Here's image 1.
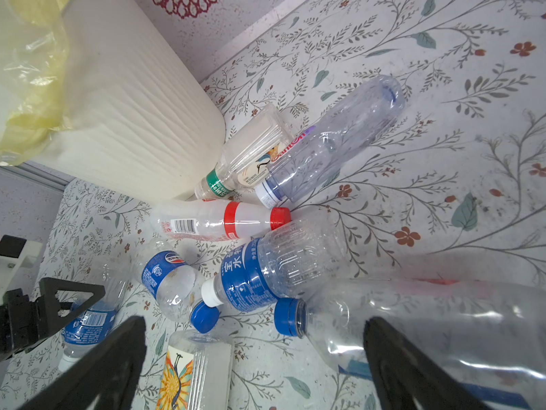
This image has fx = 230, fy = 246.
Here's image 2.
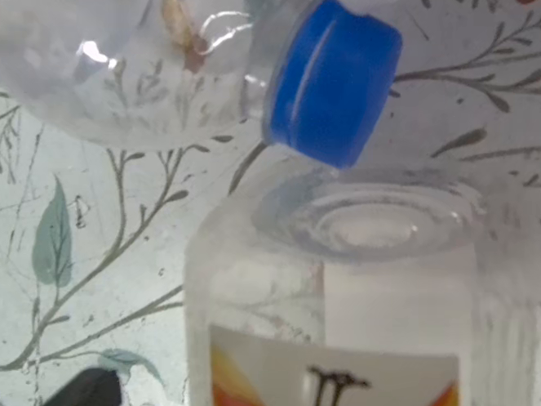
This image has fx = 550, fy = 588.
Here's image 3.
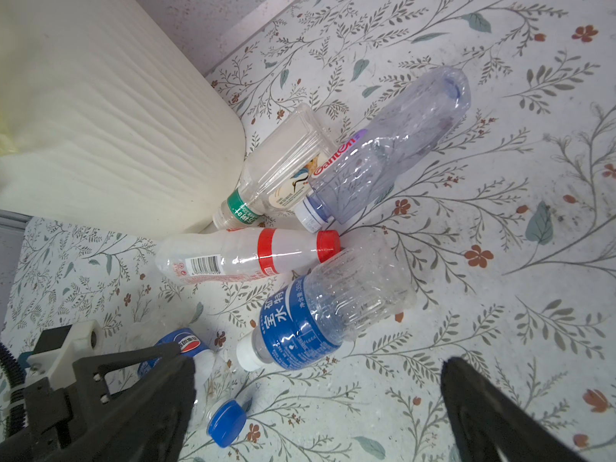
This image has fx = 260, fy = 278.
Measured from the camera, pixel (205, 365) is 28.5cm away.
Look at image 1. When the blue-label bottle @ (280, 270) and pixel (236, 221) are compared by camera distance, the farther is pixel (236, 221).
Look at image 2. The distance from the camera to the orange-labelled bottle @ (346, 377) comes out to 8.0cm.
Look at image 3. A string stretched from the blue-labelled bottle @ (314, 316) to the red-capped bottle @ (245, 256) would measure 9.7cm.
